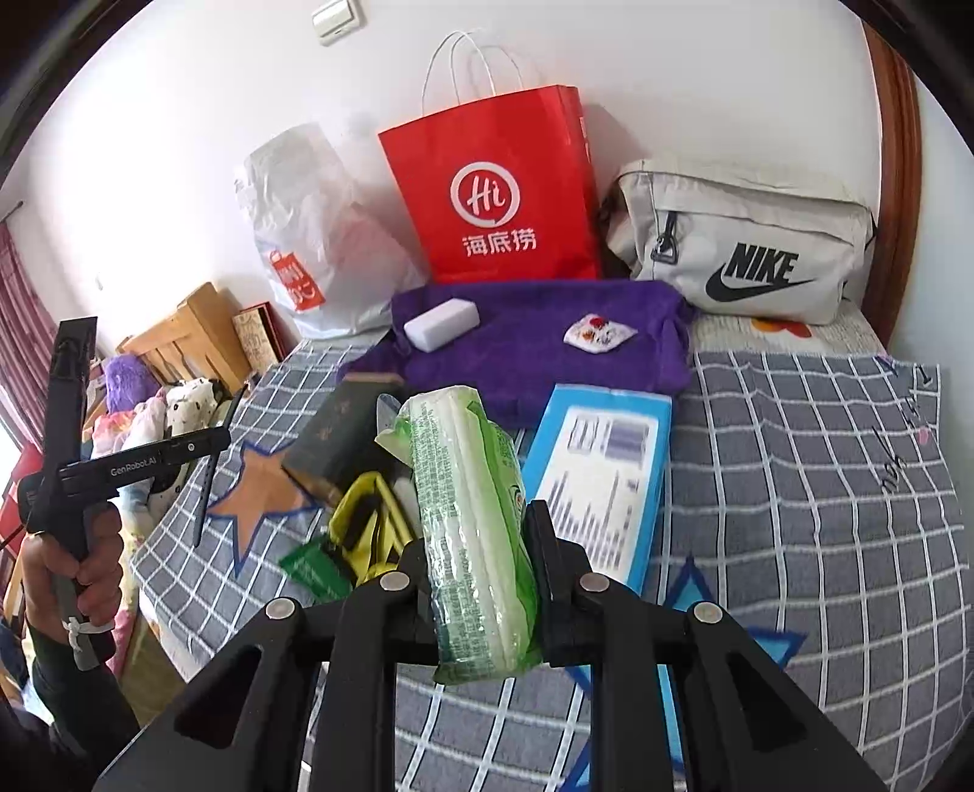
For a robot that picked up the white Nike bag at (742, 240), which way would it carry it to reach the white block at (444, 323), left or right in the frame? Left.
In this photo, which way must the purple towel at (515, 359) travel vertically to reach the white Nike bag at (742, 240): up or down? Up.
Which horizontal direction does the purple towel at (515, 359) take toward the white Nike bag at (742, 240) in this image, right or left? Right.
